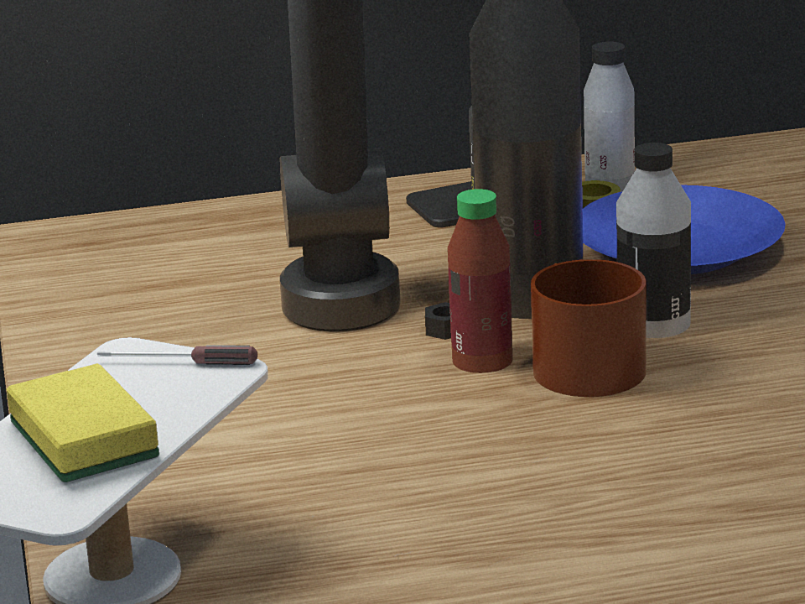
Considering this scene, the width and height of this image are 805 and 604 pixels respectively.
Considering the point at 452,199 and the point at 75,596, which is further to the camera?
the point at 452,199

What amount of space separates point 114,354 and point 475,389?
1.063 ft

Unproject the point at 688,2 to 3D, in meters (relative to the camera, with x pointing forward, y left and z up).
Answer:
(2.458, -0.306, 0.320)

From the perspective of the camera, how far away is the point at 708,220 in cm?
205.2

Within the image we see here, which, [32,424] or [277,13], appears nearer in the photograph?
[32,424]

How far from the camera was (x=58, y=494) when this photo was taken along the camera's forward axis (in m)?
1.420

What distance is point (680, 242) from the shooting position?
1.823m

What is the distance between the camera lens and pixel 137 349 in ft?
5.271

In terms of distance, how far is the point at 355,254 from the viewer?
1885 mm

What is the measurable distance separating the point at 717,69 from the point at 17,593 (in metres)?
1.235

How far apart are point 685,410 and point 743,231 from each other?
0.334 m

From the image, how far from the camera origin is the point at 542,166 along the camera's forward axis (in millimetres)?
1840

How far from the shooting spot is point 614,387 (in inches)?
69.30

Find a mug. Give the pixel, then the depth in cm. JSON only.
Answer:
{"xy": [589, 333], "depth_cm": 173.8}

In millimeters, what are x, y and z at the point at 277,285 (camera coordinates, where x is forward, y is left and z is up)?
(1982, 108, 14)

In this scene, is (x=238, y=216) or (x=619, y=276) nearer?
(x=619, y=276)

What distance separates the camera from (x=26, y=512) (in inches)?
55.14

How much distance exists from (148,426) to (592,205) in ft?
2.318
